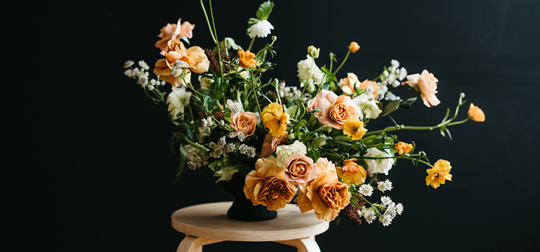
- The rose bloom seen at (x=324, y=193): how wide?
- 0.117 metres
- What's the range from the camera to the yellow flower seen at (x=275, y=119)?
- 0.934 metres
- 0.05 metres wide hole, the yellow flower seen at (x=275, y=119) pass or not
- no
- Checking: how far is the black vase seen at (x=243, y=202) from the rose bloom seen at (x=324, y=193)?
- 0.310 metres
